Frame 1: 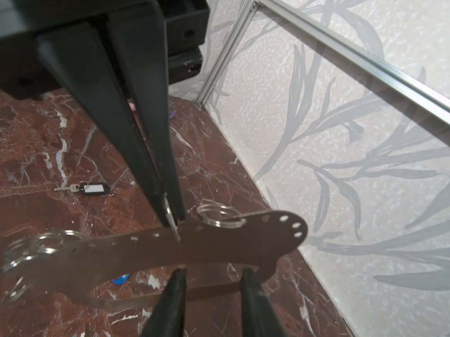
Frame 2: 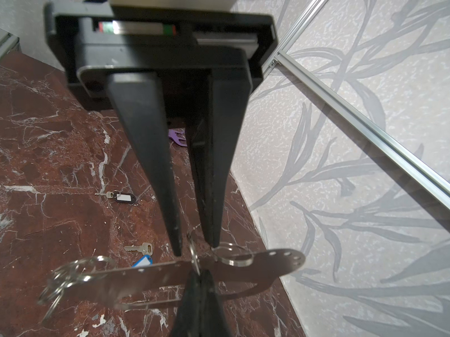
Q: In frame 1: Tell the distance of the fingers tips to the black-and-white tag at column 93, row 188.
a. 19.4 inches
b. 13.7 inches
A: b
